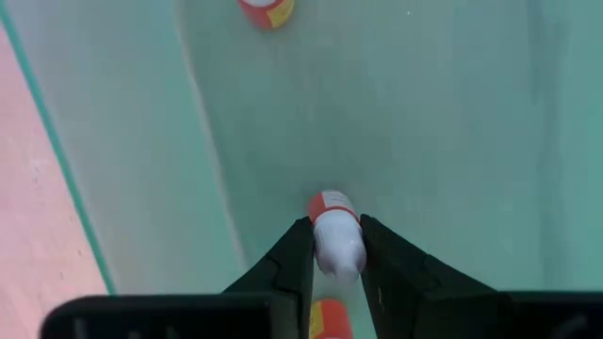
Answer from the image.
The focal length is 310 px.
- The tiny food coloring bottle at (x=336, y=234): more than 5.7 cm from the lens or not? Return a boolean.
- true
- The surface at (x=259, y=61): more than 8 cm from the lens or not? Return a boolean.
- true
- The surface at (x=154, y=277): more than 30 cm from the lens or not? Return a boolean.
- false
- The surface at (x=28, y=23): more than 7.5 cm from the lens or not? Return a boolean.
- true
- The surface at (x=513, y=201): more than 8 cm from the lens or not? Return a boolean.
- true
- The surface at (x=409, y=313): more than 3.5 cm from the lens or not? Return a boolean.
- true
